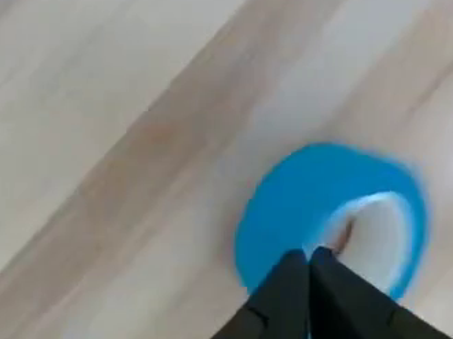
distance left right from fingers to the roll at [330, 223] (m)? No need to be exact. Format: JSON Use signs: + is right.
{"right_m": 0.01}
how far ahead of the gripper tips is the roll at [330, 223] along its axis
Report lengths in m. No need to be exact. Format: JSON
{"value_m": 0.02}
